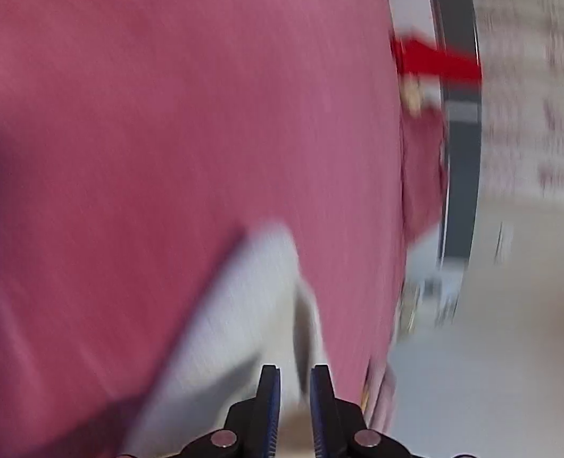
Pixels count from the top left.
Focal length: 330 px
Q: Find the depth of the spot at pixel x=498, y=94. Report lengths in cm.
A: 135.5 centimeters.
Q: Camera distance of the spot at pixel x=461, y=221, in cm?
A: 172.9 centimeters.
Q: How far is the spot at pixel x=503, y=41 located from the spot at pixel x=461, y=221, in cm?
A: 109.5 centimeters.
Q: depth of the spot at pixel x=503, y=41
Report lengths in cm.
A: 120.9 centimeters.
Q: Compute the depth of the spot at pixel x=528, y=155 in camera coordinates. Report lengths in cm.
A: 143.1 centimeters.
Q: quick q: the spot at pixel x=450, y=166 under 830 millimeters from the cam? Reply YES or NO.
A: NO.
